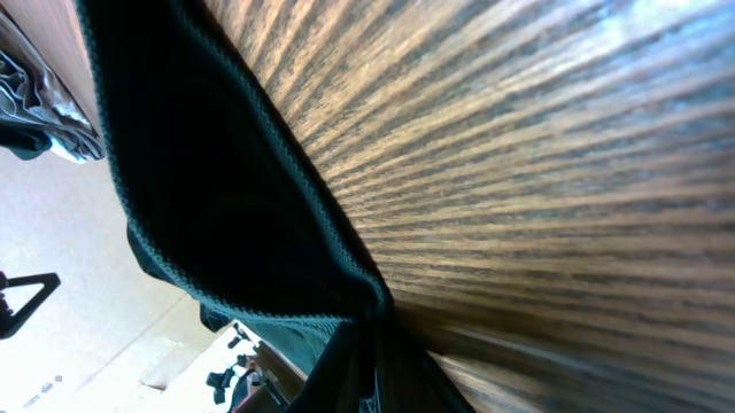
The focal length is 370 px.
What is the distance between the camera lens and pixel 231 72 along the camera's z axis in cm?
8.0

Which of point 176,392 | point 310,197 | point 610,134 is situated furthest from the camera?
point 176,392

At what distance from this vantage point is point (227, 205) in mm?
103

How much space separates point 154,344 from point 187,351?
8.7cm

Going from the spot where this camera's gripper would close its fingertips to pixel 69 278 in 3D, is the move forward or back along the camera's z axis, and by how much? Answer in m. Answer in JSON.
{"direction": "forward", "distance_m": 0.777}

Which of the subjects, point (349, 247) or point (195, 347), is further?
point (195, 347)

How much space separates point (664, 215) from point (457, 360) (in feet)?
0.206

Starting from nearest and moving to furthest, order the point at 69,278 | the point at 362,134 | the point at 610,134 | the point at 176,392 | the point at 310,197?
the point at 610,134 < the point at 362,134 < the point at 310,197 < the point at 69,278 < the point at 176,392

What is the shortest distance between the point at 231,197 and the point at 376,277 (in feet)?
0.150

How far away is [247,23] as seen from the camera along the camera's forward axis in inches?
2.57

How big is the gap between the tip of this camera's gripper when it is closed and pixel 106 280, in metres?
1.044

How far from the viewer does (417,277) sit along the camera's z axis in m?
0.075

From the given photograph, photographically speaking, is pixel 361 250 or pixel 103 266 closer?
pixel 361 250

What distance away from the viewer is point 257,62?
72 millimetres

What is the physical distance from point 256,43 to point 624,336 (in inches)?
2.82

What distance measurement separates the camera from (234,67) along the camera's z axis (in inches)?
3.06

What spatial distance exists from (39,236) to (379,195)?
3.474ft

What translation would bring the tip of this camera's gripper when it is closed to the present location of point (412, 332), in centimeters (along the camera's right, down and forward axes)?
(1.3, -0.2, 0.0)

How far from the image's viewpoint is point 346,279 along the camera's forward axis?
0.099 meters

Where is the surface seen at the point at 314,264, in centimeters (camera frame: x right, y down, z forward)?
(-1.4, 1.6, 10.3)

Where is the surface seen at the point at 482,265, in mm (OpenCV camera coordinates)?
(18, 9, 56)

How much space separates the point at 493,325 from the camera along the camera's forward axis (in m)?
0.064

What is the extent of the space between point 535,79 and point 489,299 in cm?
3.8

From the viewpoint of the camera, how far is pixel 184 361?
101.5 centimetres

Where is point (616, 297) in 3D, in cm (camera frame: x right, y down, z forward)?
(2.8, 1.0, 4.2)

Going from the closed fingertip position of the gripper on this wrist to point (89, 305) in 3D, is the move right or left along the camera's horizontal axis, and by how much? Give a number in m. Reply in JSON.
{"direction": "left", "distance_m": 0.671}

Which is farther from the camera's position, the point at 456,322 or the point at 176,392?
the point at 176,392
